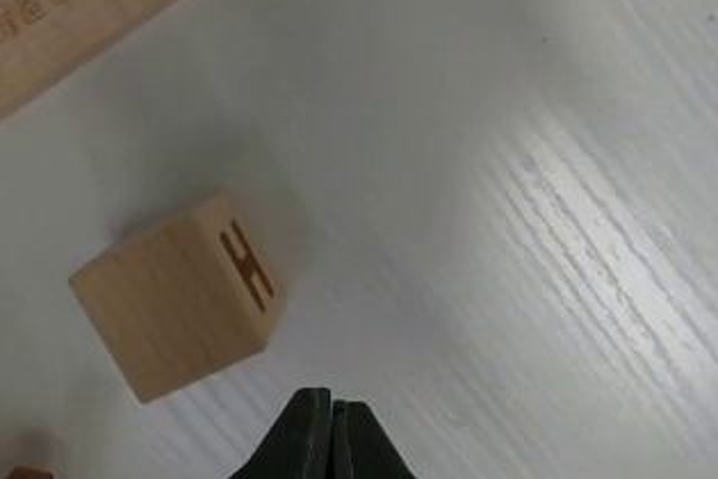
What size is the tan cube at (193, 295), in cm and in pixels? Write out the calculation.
Actual span ~ 3.7 cm
Opposite edges: (106, 339), (265, 260)
Span in pixels = sqrt((265 - 106)**2 + (339 - 260)**2) = 178 px
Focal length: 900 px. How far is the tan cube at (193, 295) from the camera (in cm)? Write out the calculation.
Depth = focal length * actual span / span in pixels = 900 * 3.7 / 178 = 18.7 cm
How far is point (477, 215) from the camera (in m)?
0.19
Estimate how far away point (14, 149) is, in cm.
19.8
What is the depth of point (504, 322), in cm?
20.0
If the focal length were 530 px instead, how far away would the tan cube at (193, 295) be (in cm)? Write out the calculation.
Depth = focal length * actual span / span in pixels = 530 * 3.7 / 178 = 11.0 cm
